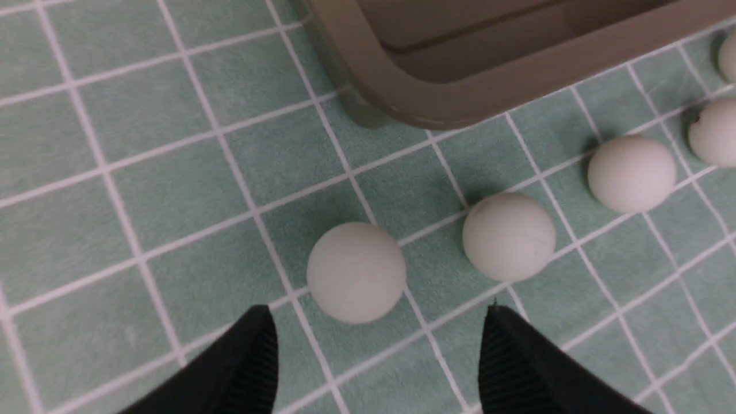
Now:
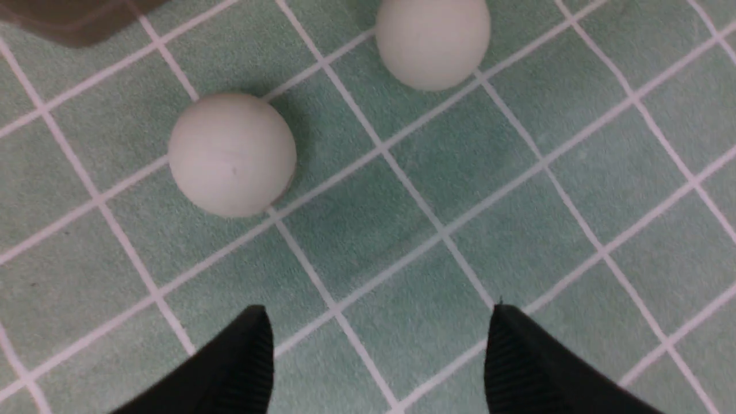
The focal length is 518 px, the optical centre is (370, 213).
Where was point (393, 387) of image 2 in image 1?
out of view
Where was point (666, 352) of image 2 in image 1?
out of view
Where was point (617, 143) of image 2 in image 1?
out of view
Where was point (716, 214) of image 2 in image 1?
out of view
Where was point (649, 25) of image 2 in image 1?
out of view
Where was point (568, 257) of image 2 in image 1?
out of view
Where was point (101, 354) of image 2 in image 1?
out of view
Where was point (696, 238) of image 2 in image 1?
out of view
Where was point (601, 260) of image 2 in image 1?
out of view
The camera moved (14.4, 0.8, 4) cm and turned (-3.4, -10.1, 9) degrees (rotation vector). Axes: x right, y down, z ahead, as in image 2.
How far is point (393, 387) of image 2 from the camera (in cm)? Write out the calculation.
Match in image 1: out of view, so can't triangulate
Estimated depth ≈ 17.9 cm
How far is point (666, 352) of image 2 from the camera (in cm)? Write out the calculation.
Match in image 1: out of view, so can't triangulate
Estimated depth ≈ 19.3 cm
